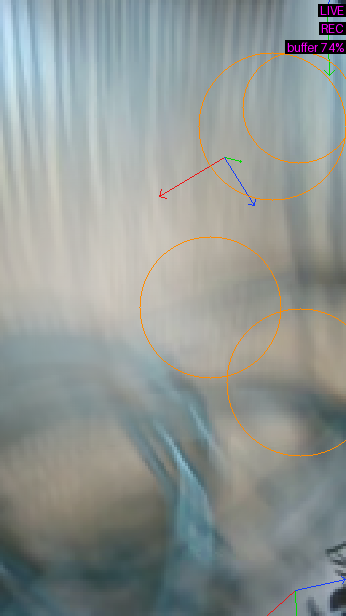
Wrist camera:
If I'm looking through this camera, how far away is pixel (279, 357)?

17.2 cm.

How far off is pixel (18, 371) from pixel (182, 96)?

8.6 cm.

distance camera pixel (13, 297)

14.4 cm.

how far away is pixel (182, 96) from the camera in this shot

12.5 cm.

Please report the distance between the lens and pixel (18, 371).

15.7 cm.

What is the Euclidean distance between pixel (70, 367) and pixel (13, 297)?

2.8 cm.

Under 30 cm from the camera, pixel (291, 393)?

Yes.

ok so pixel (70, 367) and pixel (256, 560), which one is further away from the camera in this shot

Pixel (256, 560).

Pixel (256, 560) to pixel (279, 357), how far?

10.2 cm.

